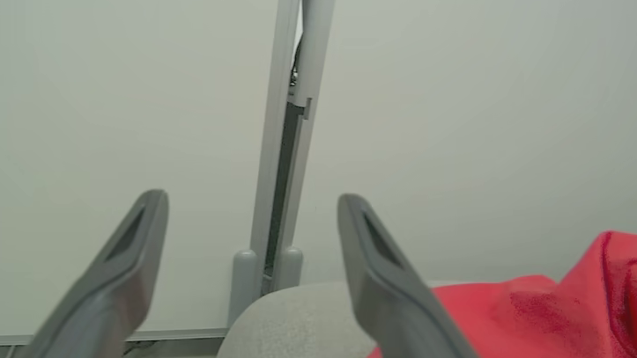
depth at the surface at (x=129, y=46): 54cm
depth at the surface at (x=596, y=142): 86cm
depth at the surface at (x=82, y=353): 6cm
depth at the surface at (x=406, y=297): 8cm
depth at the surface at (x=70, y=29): 51cm
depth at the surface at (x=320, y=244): 76cm
